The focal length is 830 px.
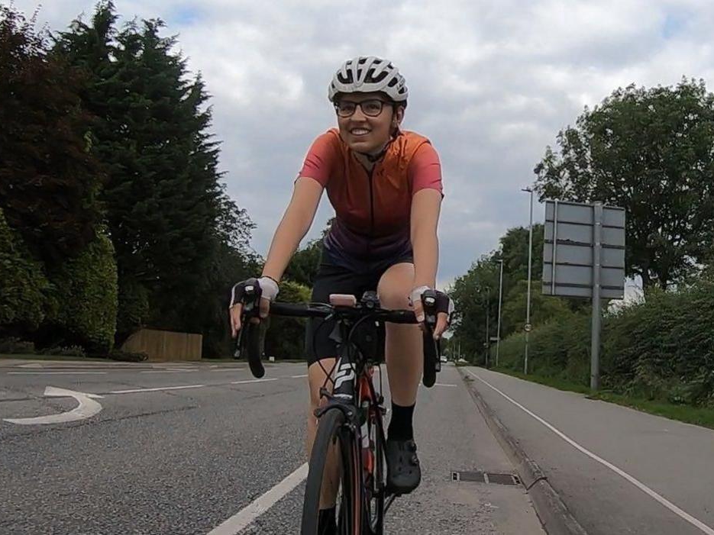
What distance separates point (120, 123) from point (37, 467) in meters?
32.8

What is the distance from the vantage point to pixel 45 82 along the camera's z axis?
28162 millimetres

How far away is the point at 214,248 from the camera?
130 feet

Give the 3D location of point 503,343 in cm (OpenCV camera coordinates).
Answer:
(1180, 615, 6618)

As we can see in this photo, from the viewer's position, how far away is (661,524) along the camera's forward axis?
502 centimetres

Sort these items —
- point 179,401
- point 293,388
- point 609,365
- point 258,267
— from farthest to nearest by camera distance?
point 258,267 > point 609,365 > point 293,388 > point 179,401

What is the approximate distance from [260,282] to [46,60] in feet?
93.5

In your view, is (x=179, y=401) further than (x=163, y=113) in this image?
No

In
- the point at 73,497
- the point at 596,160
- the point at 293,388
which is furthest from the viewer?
the point at 596,160

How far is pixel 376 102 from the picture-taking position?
10.3ft

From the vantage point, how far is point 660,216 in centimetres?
3990

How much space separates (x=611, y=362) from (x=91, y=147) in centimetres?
2098

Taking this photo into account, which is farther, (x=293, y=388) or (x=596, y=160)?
(x=596, y=160)

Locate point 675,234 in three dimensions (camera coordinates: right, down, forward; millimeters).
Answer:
(15562, -1604, 39938)

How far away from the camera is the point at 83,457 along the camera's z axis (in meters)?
6.34

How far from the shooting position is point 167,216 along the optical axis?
36288 mm

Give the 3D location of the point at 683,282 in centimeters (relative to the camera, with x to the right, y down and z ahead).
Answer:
(828, 39, 2074)

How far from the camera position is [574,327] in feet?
111

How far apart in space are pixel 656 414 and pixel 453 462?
29.2 ft

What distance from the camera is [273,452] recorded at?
24.4 feet

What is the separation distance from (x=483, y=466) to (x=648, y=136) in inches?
1367

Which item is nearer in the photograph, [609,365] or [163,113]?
[609,365]

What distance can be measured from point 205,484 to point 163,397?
24.1 ft
